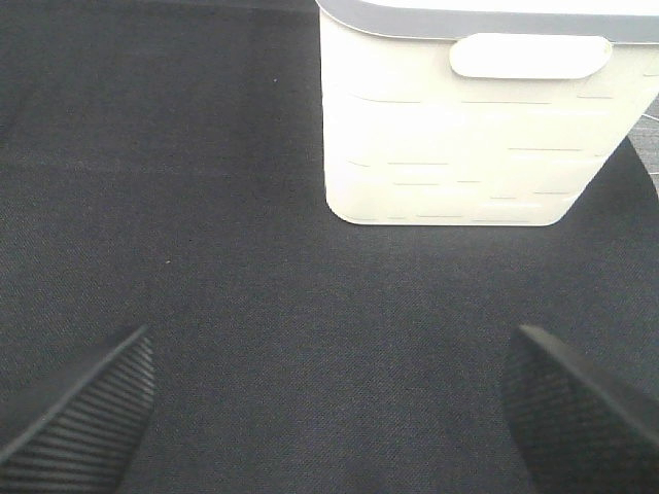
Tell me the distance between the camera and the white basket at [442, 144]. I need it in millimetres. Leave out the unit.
356

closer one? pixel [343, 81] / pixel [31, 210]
pixel [343, 81]

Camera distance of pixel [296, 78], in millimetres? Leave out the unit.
573

